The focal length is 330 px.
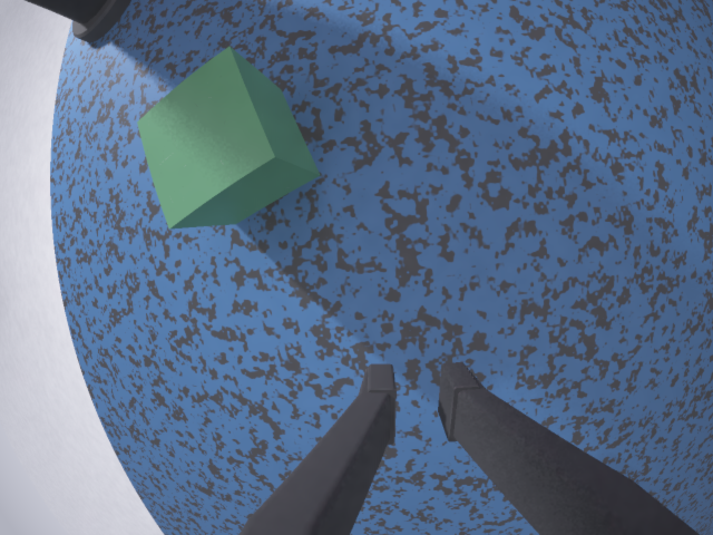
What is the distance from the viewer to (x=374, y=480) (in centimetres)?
20.7

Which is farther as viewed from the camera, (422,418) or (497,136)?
(422,418)

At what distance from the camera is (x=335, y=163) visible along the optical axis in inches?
7.03

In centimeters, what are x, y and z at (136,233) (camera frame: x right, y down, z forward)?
(-16.9, -2.6, 21.3)

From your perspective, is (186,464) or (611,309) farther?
(186,464)

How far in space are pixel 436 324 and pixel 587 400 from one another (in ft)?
0.406

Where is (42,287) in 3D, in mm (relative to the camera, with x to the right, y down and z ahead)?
(-1589, 96, 1127)

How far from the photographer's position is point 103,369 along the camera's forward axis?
248mm

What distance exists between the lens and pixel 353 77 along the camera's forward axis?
0.169 m

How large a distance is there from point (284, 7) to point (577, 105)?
19.7cm

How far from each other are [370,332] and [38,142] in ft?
6.394

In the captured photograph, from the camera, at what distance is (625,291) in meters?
0.156

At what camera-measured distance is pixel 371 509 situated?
0.213 m

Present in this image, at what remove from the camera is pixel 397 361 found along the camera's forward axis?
18.9cm

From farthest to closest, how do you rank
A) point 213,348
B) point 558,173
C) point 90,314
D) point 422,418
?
point 90,314 > point 213,348 > point 422,418 > point 558,173

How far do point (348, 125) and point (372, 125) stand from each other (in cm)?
1.4

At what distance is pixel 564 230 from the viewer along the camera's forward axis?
6.29 inches
